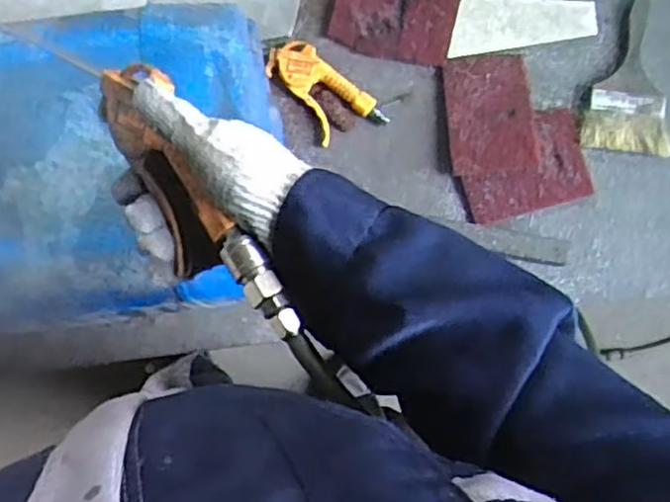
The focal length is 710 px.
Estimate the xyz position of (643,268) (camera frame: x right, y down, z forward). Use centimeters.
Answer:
(38.5, 2.2, 88.0)

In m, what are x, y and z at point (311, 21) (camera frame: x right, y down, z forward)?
(-0.030, -0.294, 0.903)

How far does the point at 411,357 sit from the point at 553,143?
0.611 meters

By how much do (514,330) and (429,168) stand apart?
1.896 feet

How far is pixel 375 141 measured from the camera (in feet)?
2.896

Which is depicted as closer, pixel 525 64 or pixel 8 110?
pixel 8 110

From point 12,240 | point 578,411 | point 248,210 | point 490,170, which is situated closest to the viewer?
point 578,411

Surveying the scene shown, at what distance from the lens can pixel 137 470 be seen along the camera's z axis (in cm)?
25.2

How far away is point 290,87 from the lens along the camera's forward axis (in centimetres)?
87.1

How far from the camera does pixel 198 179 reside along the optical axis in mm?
396

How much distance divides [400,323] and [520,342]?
0.185ft

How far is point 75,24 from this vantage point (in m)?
0.661

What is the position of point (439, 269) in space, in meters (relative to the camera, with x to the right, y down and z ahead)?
(0.051, 0.009, 0.346)

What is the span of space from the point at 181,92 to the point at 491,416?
1.413ft

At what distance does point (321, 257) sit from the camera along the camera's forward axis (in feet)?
1.212

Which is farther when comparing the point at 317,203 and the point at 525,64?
the point at 525,64

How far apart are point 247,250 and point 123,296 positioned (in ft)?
0.948

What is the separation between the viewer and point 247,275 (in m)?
0.396

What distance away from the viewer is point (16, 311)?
25.38 inches

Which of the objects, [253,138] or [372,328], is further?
[253,138]

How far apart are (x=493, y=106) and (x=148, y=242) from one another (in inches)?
22.76

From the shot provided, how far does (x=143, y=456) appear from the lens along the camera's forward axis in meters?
0.257

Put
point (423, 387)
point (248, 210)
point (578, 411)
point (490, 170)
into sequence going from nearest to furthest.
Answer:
point (578, 411) → point (423, 387) → point (248, 210) → point (490, 170)
